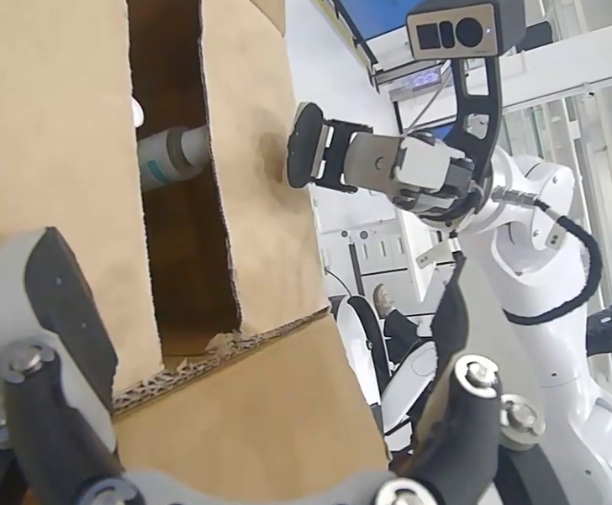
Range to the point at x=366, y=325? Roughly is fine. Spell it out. Eighty-five inches.
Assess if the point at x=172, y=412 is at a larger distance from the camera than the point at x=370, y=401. No.
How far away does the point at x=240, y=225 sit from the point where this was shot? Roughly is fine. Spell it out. Nine inches.
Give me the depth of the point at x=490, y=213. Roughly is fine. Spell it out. Thirteen inches.
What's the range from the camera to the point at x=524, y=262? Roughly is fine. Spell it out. Fifteen inches.
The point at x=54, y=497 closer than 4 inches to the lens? Yes.
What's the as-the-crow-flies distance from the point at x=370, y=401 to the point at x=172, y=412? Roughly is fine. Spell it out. Seventy-five inches.
